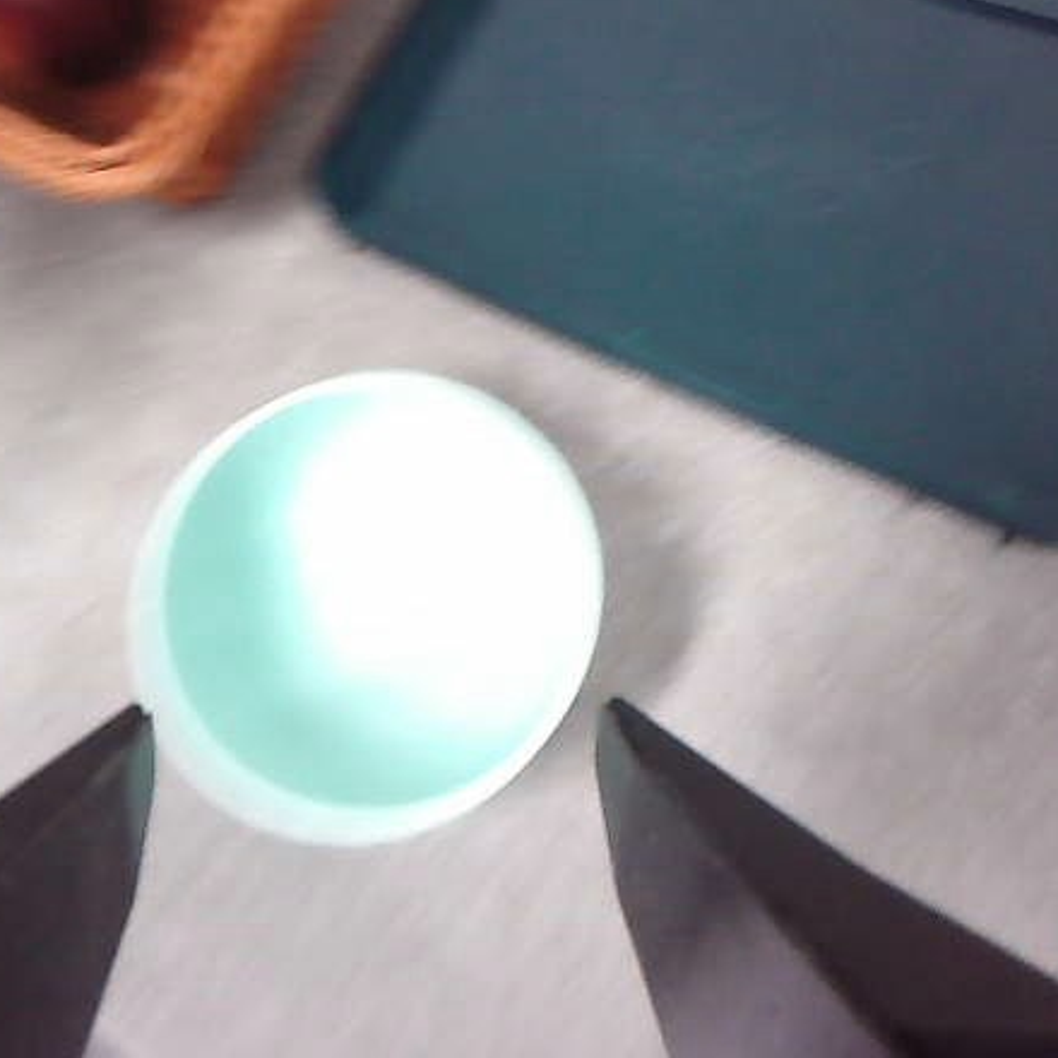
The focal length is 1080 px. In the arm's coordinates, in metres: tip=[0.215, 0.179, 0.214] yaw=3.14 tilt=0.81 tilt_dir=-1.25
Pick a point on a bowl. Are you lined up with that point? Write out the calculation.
Bowl: pixel (364, 602)
Going straight down, the gripper lands at: (589, 846)
Error right in the image ≈ -0.060 m
Error up in the image ≈ 0.068 m
Image right, in the arm's axes = (cos(yaw), sin(yaw)) = (cos(3.14), sin(3.14)) = (-1.000, 0.002)
Image up, in the arm's axes = (-sin(yaw), cos(yaw)) = (-0.002, -1.000)
Move = error right × image right + error up × image up = -0.060 × (-1.000, 0.002) + 0.068 × (-0.002, -1.000) = (0.060, -0.068) m
New position = tip + move = (0.215, 0.179) + (0.060, -0.068) = (0.275, 0.111) m
Distance to move = √(0.060² + (-0.068)²) = 0.091 m
Lined up (within 0.02 m)? 0.091 ≥ 0.02, so no
